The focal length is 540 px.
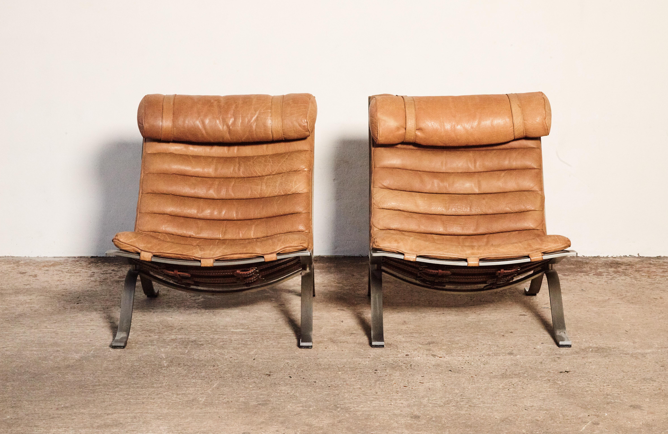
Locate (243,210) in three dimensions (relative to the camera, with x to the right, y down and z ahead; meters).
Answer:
(-0.43, -0.03, 2.59)

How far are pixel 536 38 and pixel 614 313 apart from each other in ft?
5.55

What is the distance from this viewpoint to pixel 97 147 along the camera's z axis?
135 inches

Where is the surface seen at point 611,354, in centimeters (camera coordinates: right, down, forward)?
(115, 57, 223)

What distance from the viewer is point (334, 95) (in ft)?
11.0

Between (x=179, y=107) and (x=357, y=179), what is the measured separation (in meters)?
1.25

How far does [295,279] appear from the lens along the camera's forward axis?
316 centimetres

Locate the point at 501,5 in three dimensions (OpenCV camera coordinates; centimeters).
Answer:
(101, -128, 324)

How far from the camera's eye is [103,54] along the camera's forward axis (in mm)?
3317

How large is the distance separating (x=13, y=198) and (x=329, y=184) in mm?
2048

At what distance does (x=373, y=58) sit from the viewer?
3309 mm

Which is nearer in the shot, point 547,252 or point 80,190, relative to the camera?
point 547,252

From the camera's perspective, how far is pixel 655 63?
10.7 feet

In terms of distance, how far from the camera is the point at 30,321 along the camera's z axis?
2.57m

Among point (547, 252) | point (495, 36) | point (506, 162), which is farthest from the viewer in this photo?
point (495, 36)

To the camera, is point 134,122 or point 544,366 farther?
point 134,122

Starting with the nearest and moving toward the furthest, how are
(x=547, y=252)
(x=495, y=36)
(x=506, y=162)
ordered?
(x=547, y=252), (x=506, y=162), (x=495, y=36)

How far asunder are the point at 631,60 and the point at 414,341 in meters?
2.28

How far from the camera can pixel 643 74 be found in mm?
3288

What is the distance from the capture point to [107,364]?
217 cm

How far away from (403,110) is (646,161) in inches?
72.8

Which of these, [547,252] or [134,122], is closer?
[547,252]

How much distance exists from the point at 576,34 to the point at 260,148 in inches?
81.9
